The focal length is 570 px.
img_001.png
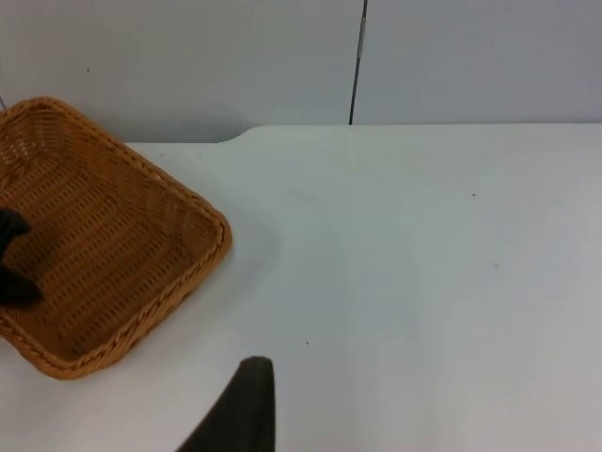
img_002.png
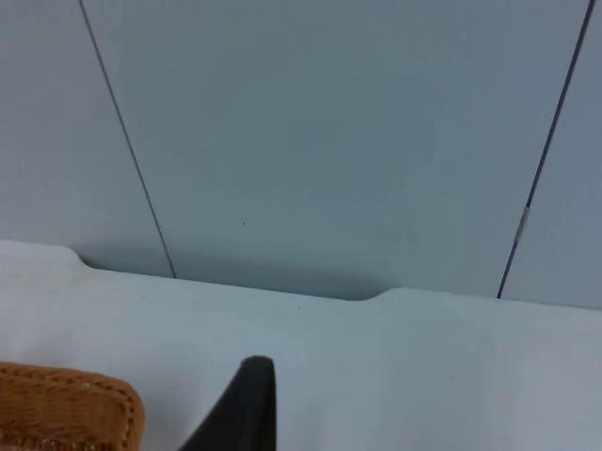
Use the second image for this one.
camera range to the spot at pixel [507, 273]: 615 mm.
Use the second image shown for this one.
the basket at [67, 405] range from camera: 492 mm.
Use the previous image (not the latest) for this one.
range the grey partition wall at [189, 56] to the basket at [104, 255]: 225 mm.
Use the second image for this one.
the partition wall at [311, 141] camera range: 542 mm.
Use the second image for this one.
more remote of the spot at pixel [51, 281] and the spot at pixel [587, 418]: The spot at pixel [51, 281].
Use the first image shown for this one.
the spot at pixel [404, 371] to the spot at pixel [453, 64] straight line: 335 mm.
